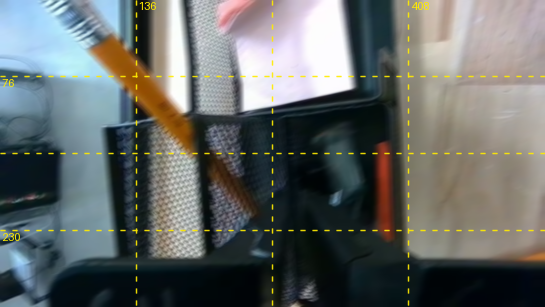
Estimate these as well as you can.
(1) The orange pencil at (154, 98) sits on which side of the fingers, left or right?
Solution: I'd say left.
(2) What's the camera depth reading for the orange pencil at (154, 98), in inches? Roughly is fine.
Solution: 3 in.
